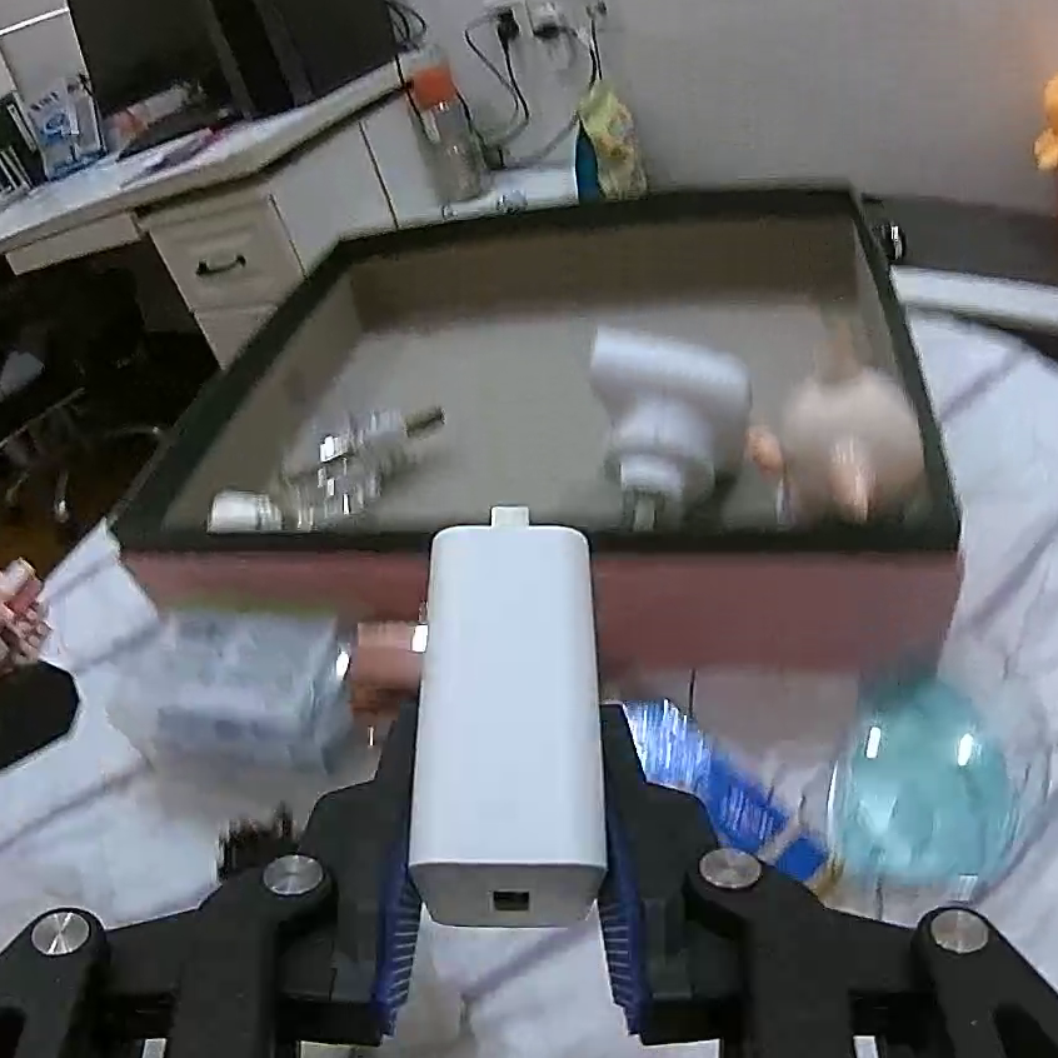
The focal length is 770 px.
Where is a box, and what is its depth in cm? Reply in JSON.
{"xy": [472, 320], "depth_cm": 40.6}
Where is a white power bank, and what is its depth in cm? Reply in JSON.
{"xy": [507, 839], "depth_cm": 8.3}
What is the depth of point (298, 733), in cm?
20.8
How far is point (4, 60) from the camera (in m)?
1.651
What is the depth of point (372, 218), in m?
1.202
